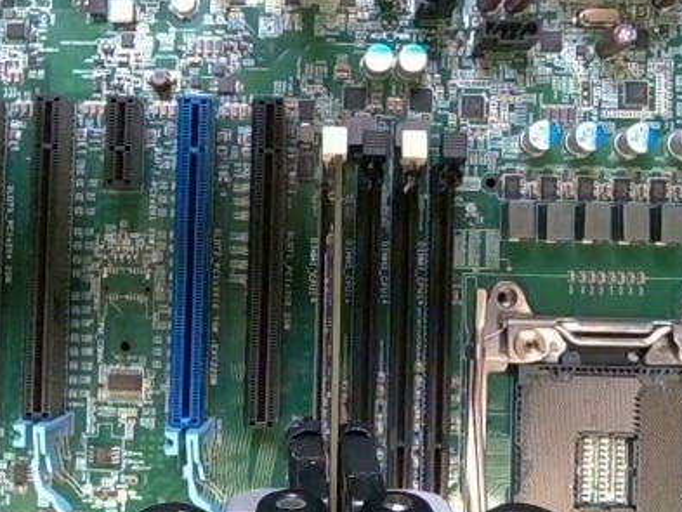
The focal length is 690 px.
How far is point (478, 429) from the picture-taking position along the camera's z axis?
186 millimetres

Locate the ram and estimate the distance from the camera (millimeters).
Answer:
(330, 320), 191 millimeters

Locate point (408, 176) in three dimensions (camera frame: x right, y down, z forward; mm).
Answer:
(18, -21, 185)

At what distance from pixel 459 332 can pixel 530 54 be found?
81mm

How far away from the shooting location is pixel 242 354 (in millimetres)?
191

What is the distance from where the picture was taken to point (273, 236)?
0.189 m

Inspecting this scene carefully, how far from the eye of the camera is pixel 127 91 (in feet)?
0.628

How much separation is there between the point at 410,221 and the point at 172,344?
0.074 m

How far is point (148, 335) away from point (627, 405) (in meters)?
0.134

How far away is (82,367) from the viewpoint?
0.188m

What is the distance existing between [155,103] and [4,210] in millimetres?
53

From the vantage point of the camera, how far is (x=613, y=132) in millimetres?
199

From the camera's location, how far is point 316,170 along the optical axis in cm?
19.3

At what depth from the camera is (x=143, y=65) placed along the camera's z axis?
0.630 feet

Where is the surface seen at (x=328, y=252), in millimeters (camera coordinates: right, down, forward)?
(-4, -1, 191)
